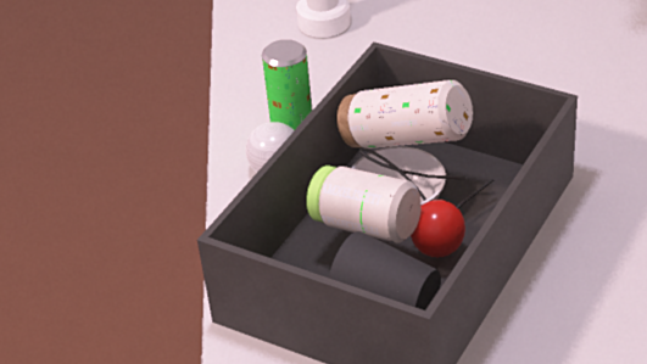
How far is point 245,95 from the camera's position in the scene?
5.780 feet

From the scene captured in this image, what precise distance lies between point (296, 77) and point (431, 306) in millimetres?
414

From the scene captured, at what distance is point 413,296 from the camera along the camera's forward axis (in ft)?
4.478

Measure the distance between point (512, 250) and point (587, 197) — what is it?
161 millimetres

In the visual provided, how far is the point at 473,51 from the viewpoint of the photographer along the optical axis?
1800 millimetres

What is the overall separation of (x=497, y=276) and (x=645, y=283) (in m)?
0.164

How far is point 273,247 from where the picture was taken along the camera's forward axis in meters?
1.522

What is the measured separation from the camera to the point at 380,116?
4.937 feet

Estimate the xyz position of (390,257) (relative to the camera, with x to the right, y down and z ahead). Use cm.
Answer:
(6.8, 7.7, 138.9)

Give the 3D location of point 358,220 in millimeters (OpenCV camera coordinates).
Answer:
(37, 41, 1428)

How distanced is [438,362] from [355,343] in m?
0.085

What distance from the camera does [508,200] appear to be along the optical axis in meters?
1.393

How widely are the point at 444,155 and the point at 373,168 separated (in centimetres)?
9.7

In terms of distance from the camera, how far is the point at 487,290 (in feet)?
4.642

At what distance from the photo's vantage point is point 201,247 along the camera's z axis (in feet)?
4.549

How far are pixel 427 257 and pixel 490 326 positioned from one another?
12.3 centimetres

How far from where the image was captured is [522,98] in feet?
5.084

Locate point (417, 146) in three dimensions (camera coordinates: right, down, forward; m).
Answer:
(0.114, -0.043, 1.653)
